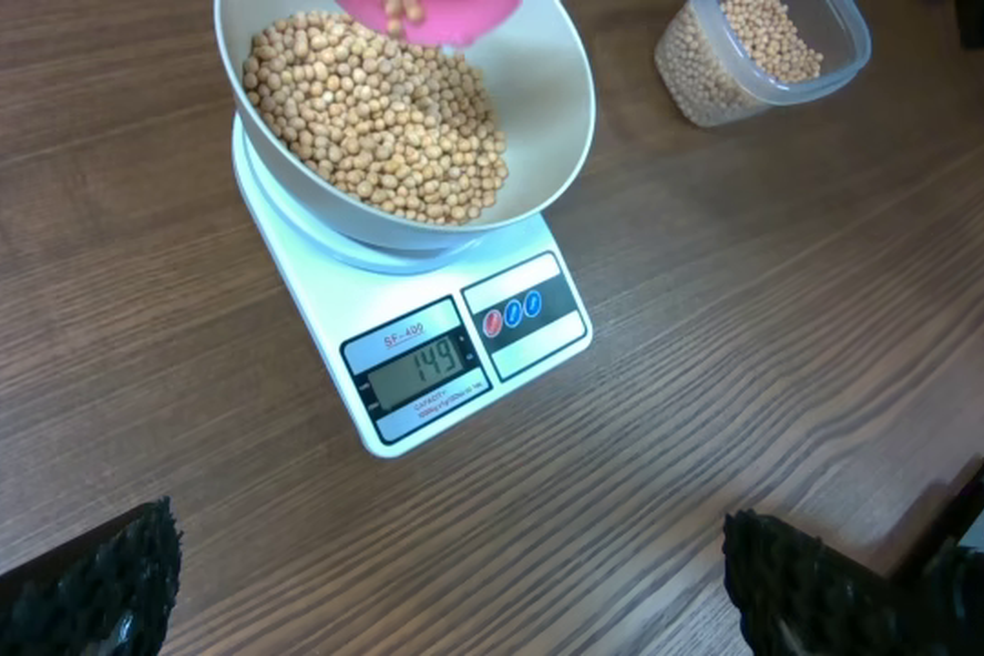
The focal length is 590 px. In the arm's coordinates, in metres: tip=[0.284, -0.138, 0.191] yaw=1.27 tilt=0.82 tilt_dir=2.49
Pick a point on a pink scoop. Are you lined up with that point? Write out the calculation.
Pink scoop: pixel (441, 30)
Going straight down, the gripper lands at: (313, 519)
Gap right in the image ≈ 0.022 m
Gap up in the image ≈ 0.194 m
Image right, in the arm's axes = (cos(yaw), sin(yaw)) = (cos(1.27), sin(1.27)) = (0.296, 0.955)
Image up, in the arm's axes = (-sin(yaw), cos(yaw)) = (-0.955, 0.296)
Move = gap right × image right + gap up × image up = 0.022 × (0.296, 0.955) + 0.194 × (-0.955, 0.296) = (-0.179, 0.078) m
New position = tip + move = (0.284, -0.138) + (-0.179, 0.078) = (0.105, -0.060) m
Distance to move = √((-0.179)² + 0.078²) = 0.195 m
Lined up (within 0.02 m)? 0.195 ≥ 0.02, so no
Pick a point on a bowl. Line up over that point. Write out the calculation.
Bowl: pixel (527, 55)
Going straight down, the gripper lands at: (313, 519)
Gap right in the image ≈ 0.079 m
Gap up in the image ≈ 0.229 m
Image right, in the arm's axes = (cos(yaw), sin(yaw)) = (cos(1.27), sin(1.27)) = (0.296, 0.955)
Image up, in the arm's axes = (-sin(yaw), cos(yaw)) = (-0.955, 0.296)
Move = gap right × image right + gap up × image up = 0.079 × (0.296, 0.955) + 0.229 × (-0.955, 0.296) = (-0.195, 0.143) m
New position = tip + move = (0.284, -0.138) + (-0.195, 0.143) = (0.089, 0.005) m
Distance to move = √((-0.195)² + 0.143²) = 0.242 m
Lined up already (within 0.02 m)? 0.242 ≥ 0.02, so no
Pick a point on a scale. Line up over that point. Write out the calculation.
Scale: pixel (438, 325)
Going straight down, the gripper lands at: (313, 519)
Gap right in the image ≈ 0.053 m
Gap up in the image ≈ 0.097 m
Image right, in the arm's axes = (cos(yaw), sin(yaw)) = (cos(1.27), sin(1.27)) = (0.296, 0.955)
Image up, in the arm's axes = (-sin(yaw), cos(yaw)) = (-0.955, 0.296)
Move = gap right × image right + gap up × image up = 0.053 × (0.296, 0.955) + 0.097 × (-0.955, 0.296) = (-0.077, 0.079) m
New position = tip + move = (0.284, -0.138) + (-0.077, 0.079) = (0.207, -0.059) m
Distance to move = √((-0.077)² + 0.079²) = 0.110 m
Lined up already (within 0.02 m)? 0.110 ≥ 0.02, so no
